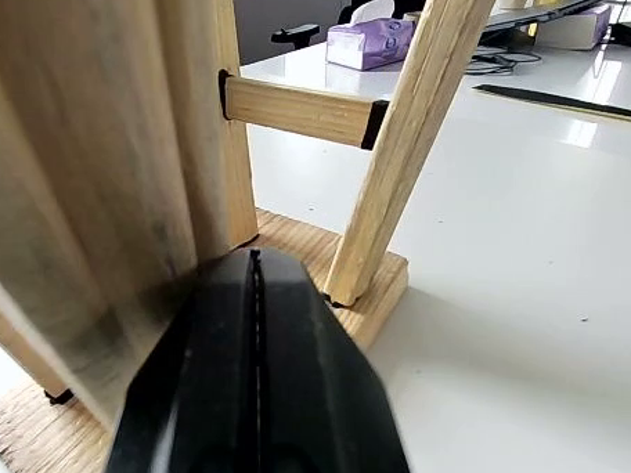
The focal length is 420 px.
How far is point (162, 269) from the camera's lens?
0.081 m

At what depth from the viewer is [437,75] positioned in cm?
14.6

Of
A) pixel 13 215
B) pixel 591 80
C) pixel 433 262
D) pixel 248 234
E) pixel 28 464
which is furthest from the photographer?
pixel 591 80

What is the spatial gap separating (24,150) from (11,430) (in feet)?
0.585

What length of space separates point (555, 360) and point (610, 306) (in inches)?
2.68

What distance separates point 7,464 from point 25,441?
0.010 metres

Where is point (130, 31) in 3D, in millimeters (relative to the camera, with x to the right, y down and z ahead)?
(-30, -34, 66)

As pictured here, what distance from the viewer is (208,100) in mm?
82

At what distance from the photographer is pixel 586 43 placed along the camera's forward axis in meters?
0.794

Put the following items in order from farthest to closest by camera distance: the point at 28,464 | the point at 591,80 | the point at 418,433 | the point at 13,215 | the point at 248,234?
the point at 591,80, the point at 248,234, the point at 418,433, the point at 28,464, the point at 13,215

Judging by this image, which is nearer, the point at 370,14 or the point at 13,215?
the point at 13,215

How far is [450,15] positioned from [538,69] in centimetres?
68.2

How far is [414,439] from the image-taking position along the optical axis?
215 millimetres

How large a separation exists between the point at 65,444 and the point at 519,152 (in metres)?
0.473

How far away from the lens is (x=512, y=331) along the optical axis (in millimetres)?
272

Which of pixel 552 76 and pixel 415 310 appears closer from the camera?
pixel 415 310

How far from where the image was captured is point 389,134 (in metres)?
0.164

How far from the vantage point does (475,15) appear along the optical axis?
0.139 meters

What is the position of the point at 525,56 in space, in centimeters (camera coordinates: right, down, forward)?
(36.1, -31.4, 77.7)

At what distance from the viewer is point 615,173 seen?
43.3 centimetres

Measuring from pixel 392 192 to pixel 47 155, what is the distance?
137mm

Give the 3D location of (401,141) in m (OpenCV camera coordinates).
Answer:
(0.032, -0.036, 0.163)

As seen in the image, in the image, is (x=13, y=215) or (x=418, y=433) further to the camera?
(x=418, y=433)
